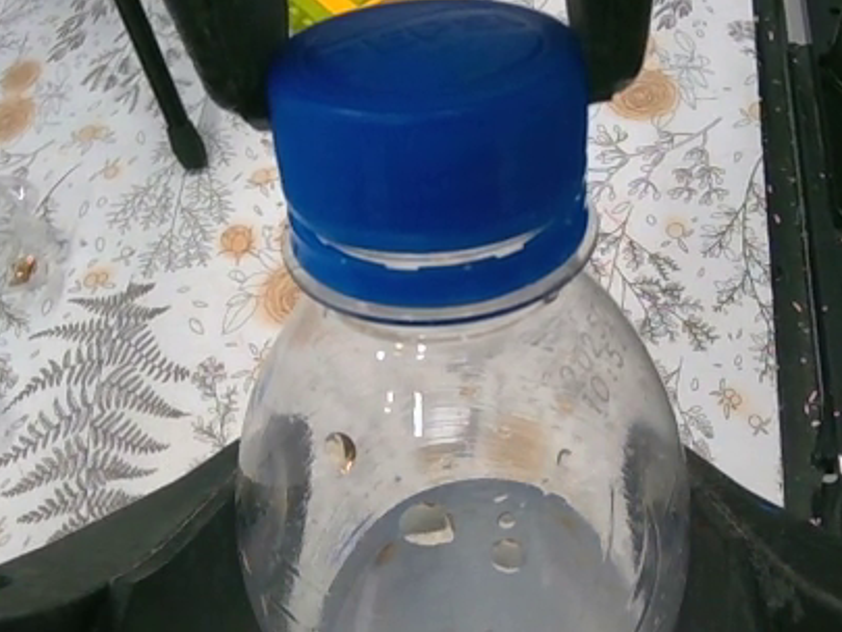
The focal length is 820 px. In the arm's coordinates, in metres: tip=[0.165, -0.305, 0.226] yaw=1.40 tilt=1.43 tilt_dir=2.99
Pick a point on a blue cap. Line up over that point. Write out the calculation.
Blue cap: pixel (425, 115)
Spot straight below the gripper: (468, 438)
Error right in the image ≈ 0.009 m (as if seen from straight overhead; perspective puts the point's pixel left of the landing spot)
Error up in the image ≈ -0.014 m (as if seen from straight overhead; perspective puts the point's pixel above the landing spot)
Image right, in the arm's axes = (cos(yaw), sin(yaw)) = (cos(1.40), sin(1.40)) = (0.170, 0.985)
Image up, in the arm's axes = (-sin(yaw), cos(yaw)) = (-0.985, 0.170)
Move = error right * image right + error up * image up = 0.009 * (0.170, 0.985) + (-0.014) * (-0.985, 0.170) = (0.015, 0.006) m
Target = tip + move = (0.165, -0.305) + (0.015, 0.006) = (0.180, -0.299) m
Distance to move = sqrt(0.015^2 + 0.006^2) = 0.016 m
Lined up before moving (within 0.02 m)? 0.016 < 0.02, so yes
